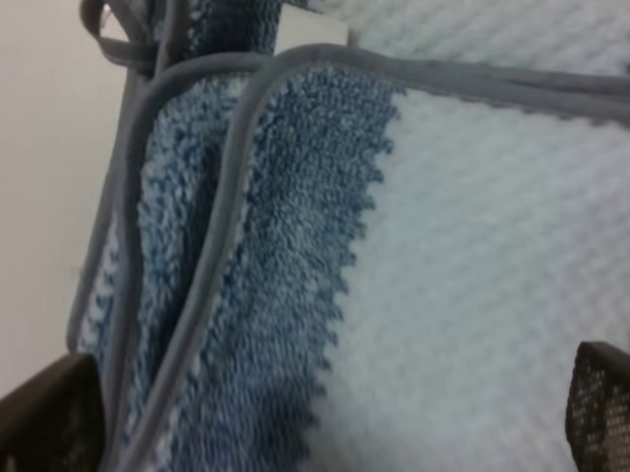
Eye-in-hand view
Checking: how far is the surface at column 224, row 186 from my camera right now? Roughly is fine. Write numbers in words.

Seventeen centimetres.

Depth to the surface at column 403, row 215, please. Roughly is fine. Write numbers in words.

Eighteen centimetres.

What distance is the surface at column 597, row 167 from the camera at? Roughly is fine. Write numbers in words.

Sixteen centimetres.

Depth-wise, which is further back, the surface at column 42, row 291 or the surface at column 612, row 324?

The surface at column 42, row 291.

